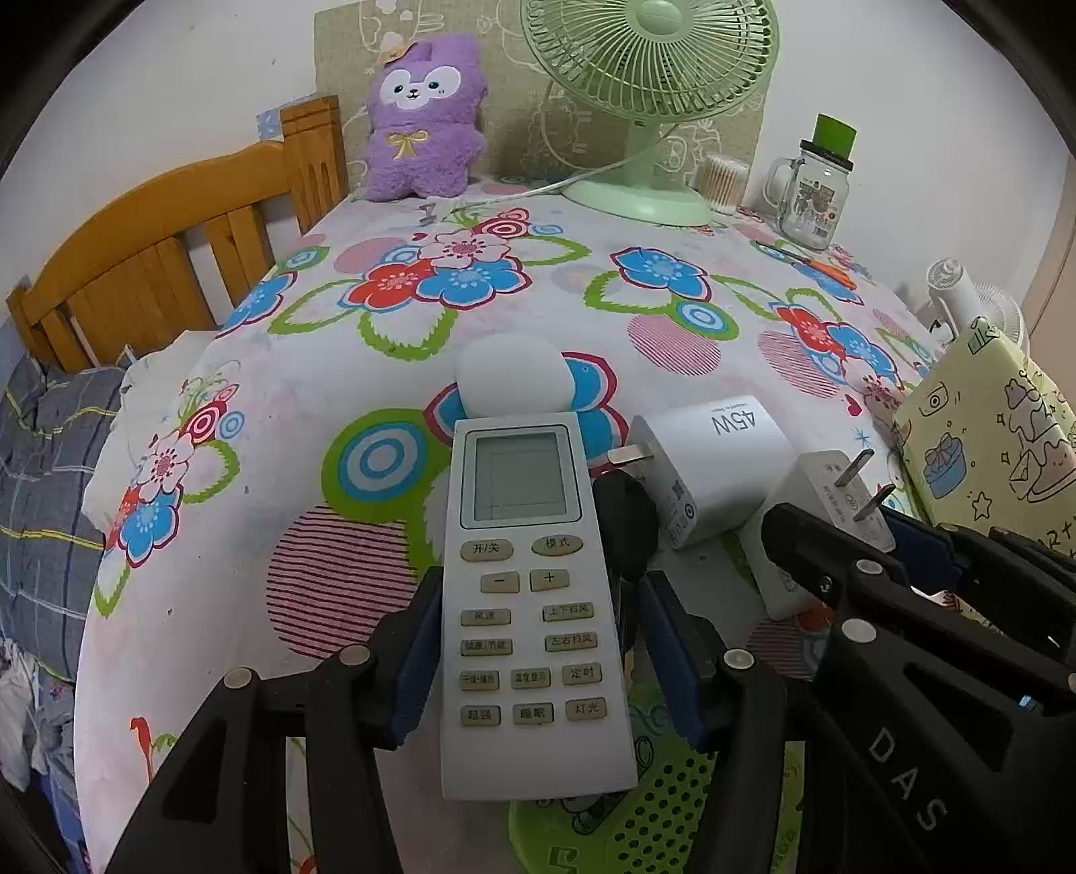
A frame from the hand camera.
Sliding the white air-conditioner remote over to the purple plush would move it in the image in this vertical direction: up.
the depth move for the white air-conditioner remote to reach the purple plush, relative to the camera, is farther
